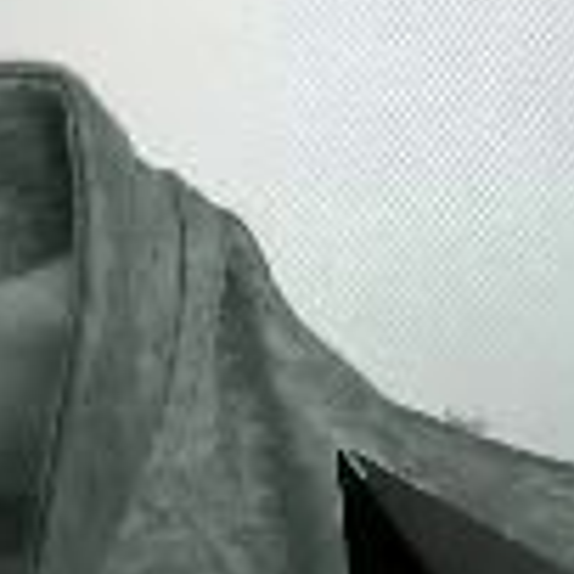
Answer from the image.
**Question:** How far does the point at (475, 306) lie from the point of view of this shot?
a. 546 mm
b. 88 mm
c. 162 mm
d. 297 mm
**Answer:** d

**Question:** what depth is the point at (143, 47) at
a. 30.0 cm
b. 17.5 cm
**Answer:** a

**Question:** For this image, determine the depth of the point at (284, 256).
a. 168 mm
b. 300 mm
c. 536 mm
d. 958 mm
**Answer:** b

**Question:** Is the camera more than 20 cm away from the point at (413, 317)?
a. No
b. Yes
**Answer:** b

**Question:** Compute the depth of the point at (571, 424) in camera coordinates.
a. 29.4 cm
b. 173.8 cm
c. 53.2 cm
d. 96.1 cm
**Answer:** a

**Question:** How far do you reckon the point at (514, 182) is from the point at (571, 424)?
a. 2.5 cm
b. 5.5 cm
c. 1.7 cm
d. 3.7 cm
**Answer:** b

